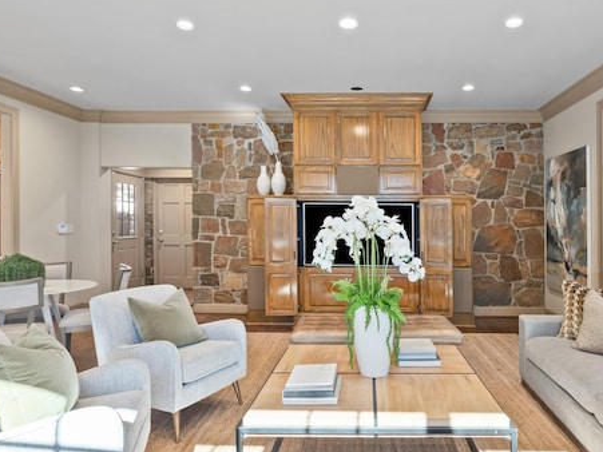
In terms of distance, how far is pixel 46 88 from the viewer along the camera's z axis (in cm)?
532

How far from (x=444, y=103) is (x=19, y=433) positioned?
517 centimetres

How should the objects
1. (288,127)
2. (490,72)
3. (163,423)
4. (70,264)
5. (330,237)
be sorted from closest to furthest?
(330,237)
(163,423)
(490,72)
(70,264)
(288,127)

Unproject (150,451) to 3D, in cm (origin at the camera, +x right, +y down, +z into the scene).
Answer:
(-81, 122, 264)

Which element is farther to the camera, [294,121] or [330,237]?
[294,121]

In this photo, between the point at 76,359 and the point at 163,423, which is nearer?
the point at 163,423

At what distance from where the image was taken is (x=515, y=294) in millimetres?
5841

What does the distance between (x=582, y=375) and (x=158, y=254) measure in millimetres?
7193

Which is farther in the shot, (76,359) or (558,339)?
(76,359)

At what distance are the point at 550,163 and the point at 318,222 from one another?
304 centimetres

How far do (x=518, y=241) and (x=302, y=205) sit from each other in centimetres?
291

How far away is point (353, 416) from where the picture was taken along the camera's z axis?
195 cm

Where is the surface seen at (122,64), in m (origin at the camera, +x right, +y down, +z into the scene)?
(-1.65, -1.50, 4.36)

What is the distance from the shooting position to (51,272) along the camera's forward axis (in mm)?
4870

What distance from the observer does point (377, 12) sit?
3.05 m

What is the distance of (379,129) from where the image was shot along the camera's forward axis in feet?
17.4

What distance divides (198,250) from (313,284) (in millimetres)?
1857

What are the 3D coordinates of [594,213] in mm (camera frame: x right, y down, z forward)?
(3028, -129, 4433)

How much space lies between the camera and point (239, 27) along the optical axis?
340cm

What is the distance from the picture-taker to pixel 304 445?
2.60m

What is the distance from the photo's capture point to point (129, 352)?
2.76m

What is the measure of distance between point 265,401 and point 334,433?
0.39m

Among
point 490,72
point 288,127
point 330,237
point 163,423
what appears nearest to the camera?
point 330,237
